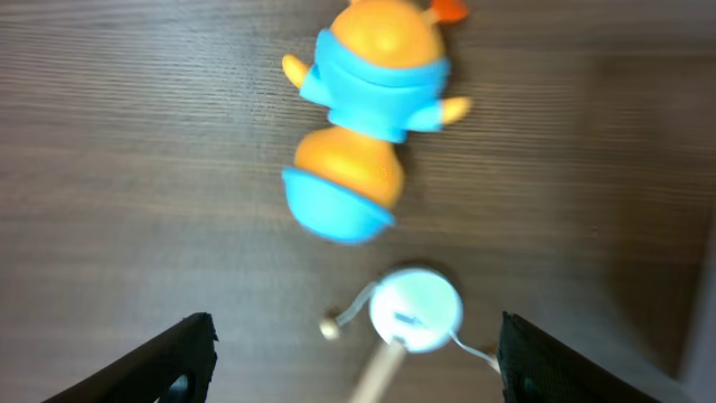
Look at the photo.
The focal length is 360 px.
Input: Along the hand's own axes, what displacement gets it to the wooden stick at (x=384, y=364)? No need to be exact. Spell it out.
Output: two centimetres right / ten centimetres down / eight centimetres forward
